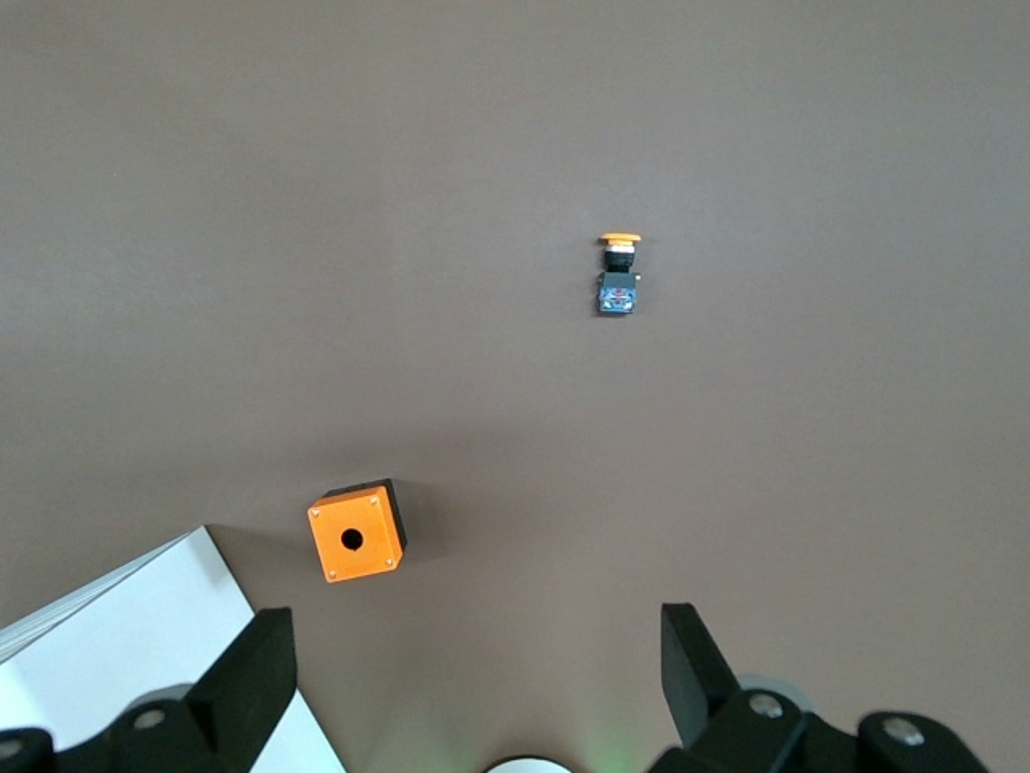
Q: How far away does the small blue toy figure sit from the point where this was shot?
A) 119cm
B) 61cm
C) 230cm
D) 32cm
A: B) 61cm
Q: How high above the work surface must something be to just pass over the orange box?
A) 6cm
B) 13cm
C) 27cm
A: A) 6cm
